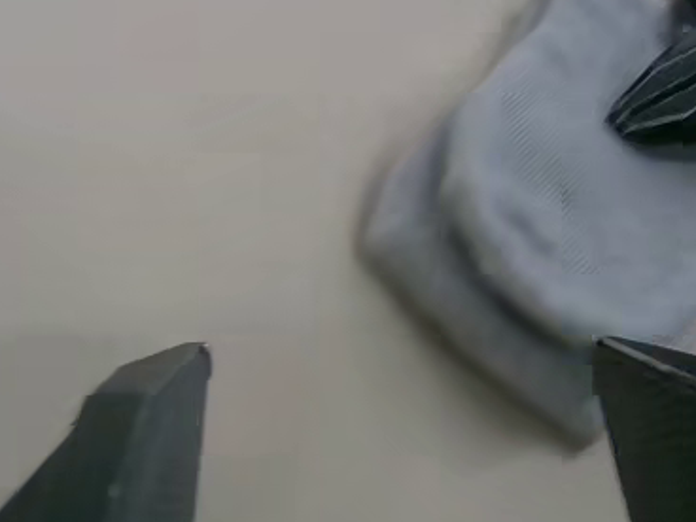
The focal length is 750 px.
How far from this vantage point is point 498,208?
163 mm

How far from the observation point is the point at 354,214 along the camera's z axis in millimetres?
154

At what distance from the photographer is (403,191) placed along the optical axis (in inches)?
6.37

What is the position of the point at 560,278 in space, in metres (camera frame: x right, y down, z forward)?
(0.045, 0.004, 0.163)

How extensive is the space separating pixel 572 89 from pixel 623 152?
0.02 metres

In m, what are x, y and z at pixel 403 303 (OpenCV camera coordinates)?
(0.011, 0.009, 0.149)

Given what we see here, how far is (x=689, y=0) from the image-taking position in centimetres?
27.7

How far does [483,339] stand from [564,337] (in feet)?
0.06

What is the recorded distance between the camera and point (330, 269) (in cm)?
14.4

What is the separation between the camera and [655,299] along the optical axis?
179 mm

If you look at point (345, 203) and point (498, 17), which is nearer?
point (345, 203)

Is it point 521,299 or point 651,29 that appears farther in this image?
point 651,29

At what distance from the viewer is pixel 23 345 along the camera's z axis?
10.7 cm

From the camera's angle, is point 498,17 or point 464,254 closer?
point 464,254

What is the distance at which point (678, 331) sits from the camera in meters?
0.18

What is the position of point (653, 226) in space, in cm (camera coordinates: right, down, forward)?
(7.9, -0.9, 19.7)

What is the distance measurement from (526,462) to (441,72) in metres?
0.10

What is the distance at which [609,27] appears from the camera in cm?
24.5

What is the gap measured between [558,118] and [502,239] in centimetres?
5.7

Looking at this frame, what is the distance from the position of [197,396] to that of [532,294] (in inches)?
3.54

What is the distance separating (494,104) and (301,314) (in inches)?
3.15
